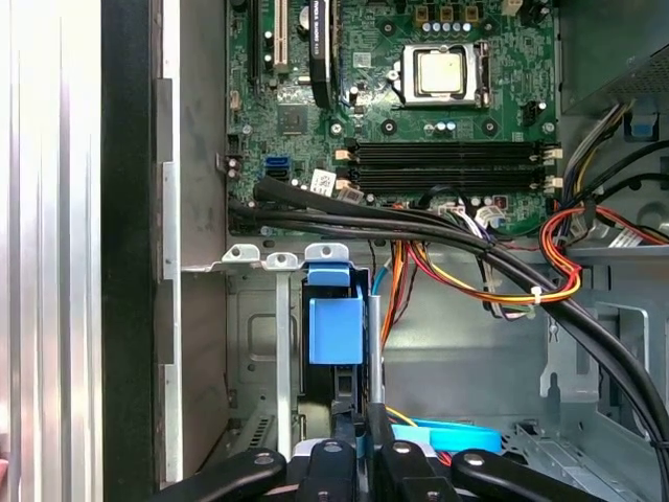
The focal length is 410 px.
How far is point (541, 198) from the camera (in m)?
0.305
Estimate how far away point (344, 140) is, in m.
0.286
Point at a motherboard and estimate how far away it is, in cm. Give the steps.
Location: (366, 101)
Endpoints: (226, 117), (556, 117)
Size in the image = 556 - 226 = 330 px
Real size ≈ 24.6 cm
Distance = focal length × real size / size in the image = 410 × 24.6 / 330 = 30.6 cm
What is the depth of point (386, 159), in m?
0.299
